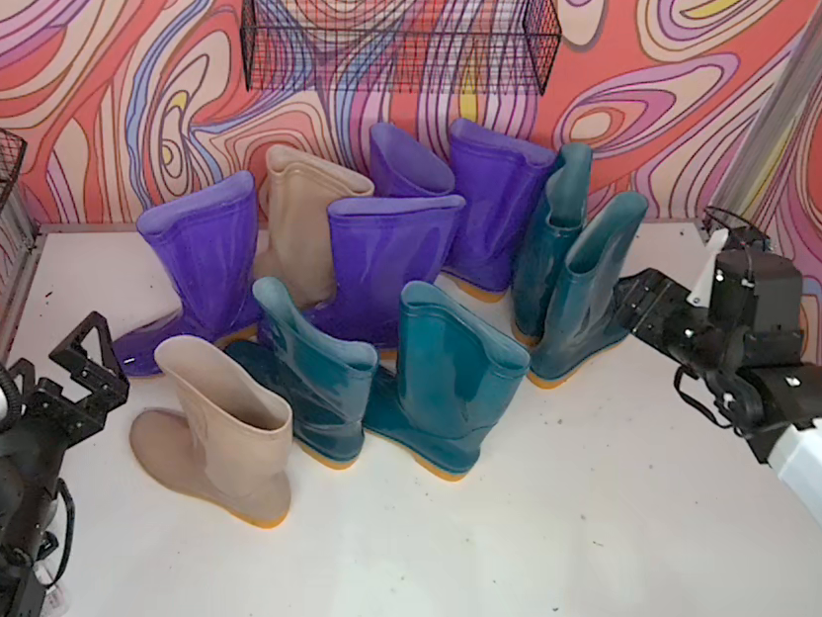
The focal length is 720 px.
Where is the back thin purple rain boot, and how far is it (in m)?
(401, 163), 0.982 m
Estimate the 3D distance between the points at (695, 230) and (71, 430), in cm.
107.2
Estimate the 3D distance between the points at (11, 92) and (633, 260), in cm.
90.5
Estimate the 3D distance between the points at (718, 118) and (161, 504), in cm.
99.3
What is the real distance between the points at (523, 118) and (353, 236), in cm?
39.3
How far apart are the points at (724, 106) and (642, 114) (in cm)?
11.8
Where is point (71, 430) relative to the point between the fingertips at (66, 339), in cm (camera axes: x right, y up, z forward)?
3.1, -6.7, -7.1
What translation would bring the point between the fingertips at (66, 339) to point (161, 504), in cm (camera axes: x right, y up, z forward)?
1.5, -22.7, 28.0
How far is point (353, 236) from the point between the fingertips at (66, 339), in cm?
38.9
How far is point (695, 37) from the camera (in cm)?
101.4
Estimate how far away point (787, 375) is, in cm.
56.1
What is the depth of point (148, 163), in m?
1.17
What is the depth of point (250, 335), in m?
1.05
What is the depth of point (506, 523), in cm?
91.2
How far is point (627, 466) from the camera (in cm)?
95.1
